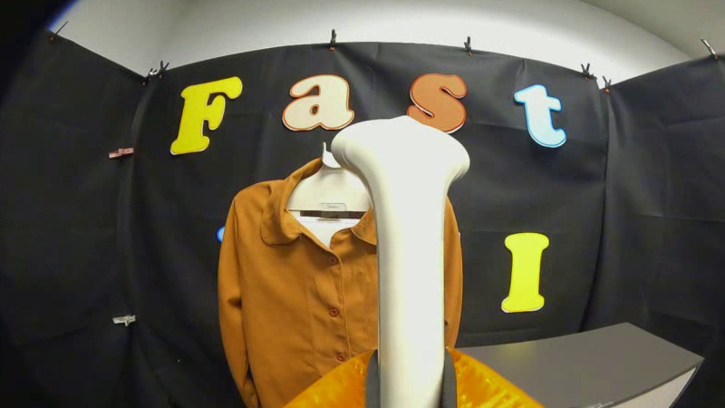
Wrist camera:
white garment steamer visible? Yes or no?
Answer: Yes
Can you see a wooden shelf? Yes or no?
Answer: No
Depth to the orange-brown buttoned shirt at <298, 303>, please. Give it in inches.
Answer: 18.2 inches
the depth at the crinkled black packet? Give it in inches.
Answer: This photo doesn't show any crinkled black packet.
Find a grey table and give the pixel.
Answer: <597, 371>
